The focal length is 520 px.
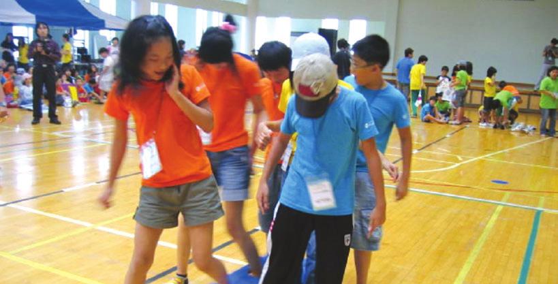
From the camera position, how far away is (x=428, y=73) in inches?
868

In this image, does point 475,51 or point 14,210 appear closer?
point 14,210

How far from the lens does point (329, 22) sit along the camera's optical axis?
81.9 feet

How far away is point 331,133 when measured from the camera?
7.77 feet

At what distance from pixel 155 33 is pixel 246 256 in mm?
1657

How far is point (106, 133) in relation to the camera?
964cm

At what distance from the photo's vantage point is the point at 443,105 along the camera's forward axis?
14.8 m

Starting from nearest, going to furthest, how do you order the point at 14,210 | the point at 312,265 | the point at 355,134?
the point at 355,134, the point at 312,265, the point at 14,210

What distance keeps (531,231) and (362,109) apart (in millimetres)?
3528

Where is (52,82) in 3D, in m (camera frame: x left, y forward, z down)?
(4.48, 10.34, -1.17)

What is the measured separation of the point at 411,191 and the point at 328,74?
4.48 metres

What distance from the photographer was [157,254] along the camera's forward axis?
3.99 m

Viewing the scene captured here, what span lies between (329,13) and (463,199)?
18.5m

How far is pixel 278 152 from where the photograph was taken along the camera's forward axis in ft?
8.55

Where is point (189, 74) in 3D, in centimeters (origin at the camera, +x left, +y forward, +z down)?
(43, 250, -32)

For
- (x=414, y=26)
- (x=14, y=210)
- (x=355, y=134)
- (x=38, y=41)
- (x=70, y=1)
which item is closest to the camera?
(x=355, y=134)

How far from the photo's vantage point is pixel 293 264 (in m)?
2.48

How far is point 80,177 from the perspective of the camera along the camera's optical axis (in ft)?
20.5

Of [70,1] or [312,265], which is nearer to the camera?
[312,265]

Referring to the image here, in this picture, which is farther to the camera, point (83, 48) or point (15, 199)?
point (83, 48)

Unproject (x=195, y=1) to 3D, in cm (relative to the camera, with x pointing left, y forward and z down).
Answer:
(348, 2194, -590)

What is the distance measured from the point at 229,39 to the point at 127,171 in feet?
13.4

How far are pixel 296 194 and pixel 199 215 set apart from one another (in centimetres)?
48
